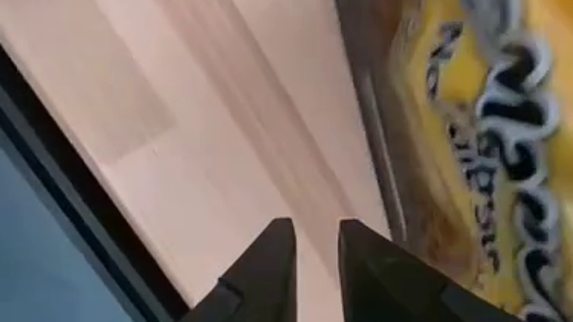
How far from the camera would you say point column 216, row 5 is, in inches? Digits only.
7.3
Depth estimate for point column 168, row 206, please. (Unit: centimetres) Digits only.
21.9
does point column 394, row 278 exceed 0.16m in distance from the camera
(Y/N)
N.
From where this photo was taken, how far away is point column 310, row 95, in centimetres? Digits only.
19.3
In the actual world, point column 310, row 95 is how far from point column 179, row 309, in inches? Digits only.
4.8
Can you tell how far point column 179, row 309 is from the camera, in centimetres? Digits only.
23.6
